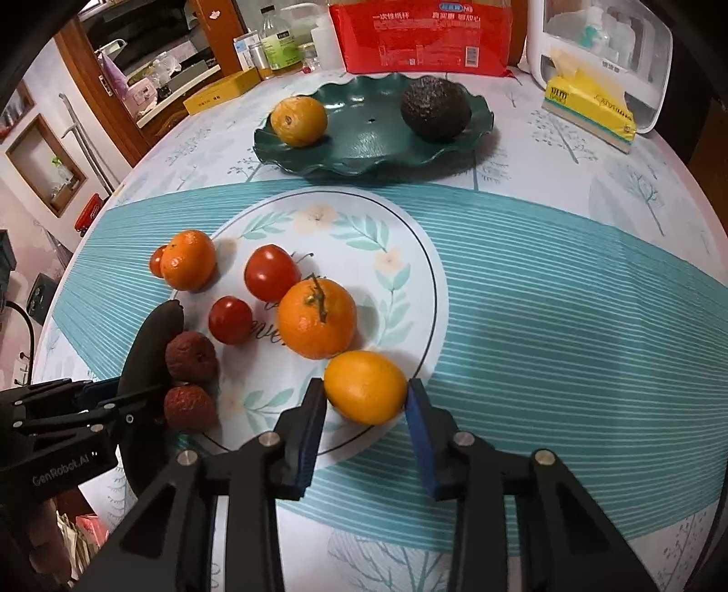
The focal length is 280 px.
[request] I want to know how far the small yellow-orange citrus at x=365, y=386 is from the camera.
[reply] about 11cm
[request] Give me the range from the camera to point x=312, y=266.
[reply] about 17cm
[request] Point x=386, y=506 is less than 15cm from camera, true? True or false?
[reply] true
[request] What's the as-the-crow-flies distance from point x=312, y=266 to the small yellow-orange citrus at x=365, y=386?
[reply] about 10cm
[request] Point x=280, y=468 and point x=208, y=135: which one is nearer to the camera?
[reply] point x=280, y=468
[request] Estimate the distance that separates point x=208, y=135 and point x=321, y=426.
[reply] about 48cm
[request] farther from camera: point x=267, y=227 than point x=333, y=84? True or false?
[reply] false
